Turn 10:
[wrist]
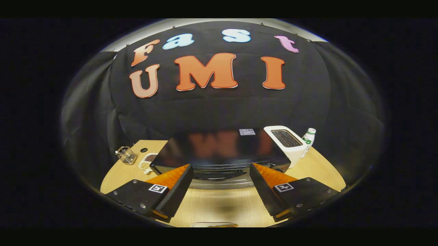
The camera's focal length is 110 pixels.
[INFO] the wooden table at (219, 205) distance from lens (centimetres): 27.8
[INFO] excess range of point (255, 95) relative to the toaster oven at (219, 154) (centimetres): 29.1
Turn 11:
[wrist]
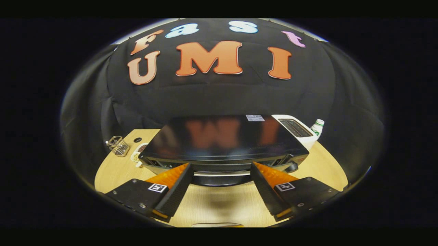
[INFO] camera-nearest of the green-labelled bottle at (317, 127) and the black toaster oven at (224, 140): black toaster oven
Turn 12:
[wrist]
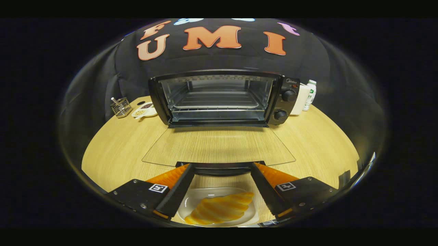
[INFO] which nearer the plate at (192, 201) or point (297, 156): plate at (192, 201)
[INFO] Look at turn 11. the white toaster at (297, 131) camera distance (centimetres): 34.8
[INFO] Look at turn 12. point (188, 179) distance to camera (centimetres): 12.2
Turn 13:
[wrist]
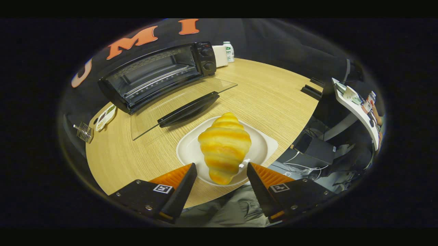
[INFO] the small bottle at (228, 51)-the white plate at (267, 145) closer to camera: white plate
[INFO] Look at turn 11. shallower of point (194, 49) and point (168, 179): point (168, 179)
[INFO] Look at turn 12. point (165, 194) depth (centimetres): 6.5
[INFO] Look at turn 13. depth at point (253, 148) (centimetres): 18.8
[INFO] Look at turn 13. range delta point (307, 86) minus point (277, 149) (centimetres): 10.5
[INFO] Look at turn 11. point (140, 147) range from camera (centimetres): 46.0
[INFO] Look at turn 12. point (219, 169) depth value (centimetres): 17.8
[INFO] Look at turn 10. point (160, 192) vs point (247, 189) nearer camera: point (160, 192)
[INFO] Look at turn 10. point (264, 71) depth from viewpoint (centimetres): 49.7
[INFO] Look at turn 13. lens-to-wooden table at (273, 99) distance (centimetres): 27.7
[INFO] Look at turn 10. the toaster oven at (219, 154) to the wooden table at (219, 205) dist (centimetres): 20.9
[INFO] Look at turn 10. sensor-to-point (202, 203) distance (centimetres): 28.1
